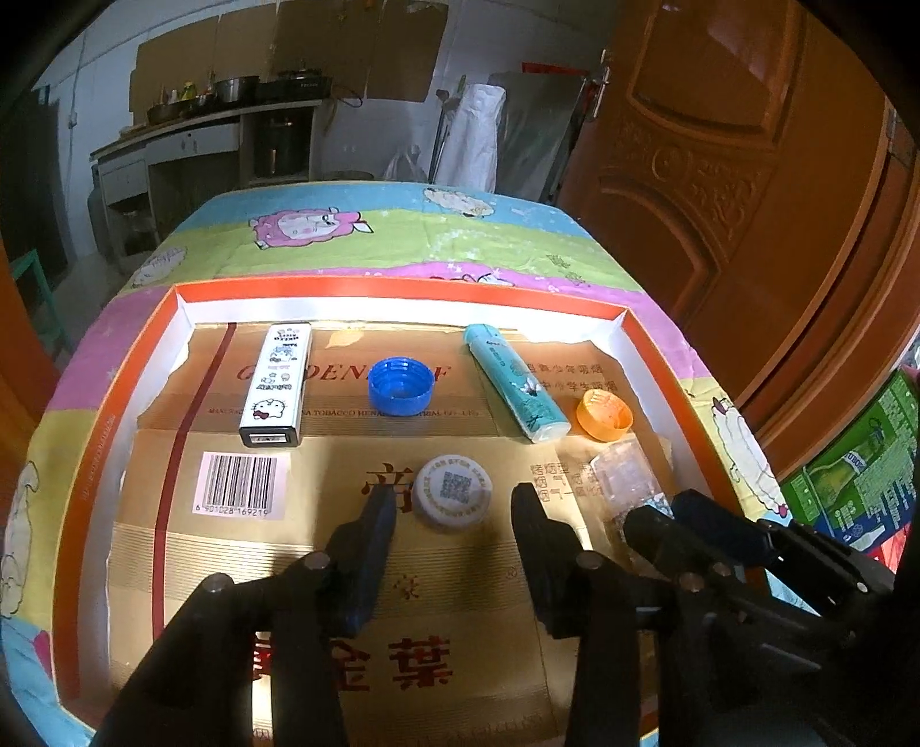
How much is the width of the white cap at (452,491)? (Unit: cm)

2.8cm

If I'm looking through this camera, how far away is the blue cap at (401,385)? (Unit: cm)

16.9cm

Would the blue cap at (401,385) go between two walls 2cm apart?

no

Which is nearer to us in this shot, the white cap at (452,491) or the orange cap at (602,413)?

the white cap

